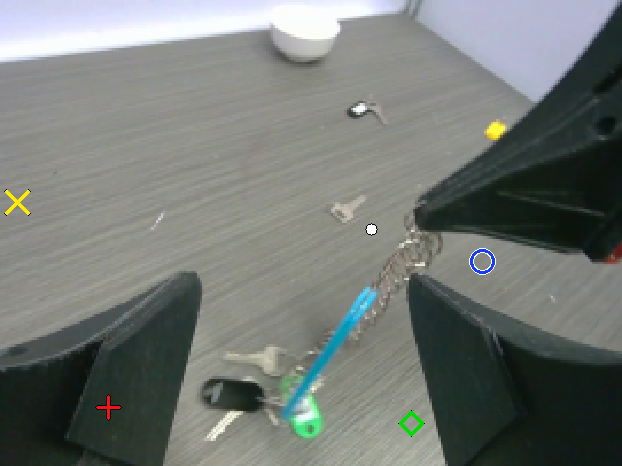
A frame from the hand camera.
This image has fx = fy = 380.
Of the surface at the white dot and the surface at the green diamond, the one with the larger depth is the surface at the white dot.
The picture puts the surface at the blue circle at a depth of 0.418 metres.
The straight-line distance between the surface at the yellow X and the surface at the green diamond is 0.405 metres.
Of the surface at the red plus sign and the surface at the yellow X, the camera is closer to the surface at the red plus sign.
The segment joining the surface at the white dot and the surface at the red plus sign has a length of 0.356 metres.
